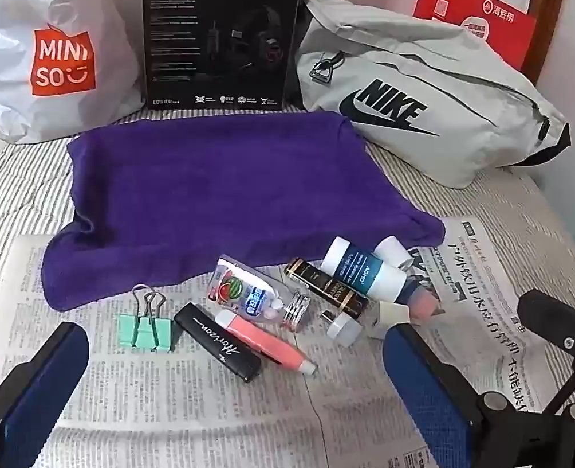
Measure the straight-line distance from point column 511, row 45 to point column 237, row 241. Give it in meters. roughly 0.616m
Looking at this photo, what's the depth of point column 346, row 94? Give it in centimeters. roughly 46.7cm
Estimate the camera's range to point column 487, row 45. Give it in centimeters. roughly 38.0cm
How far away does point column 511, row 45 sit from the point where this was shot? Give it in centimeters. roughly 48.7cm
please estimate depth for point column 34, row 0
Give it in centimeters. roughly 23.2cm
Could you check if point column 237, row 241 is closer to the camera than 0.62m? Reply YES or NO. YES
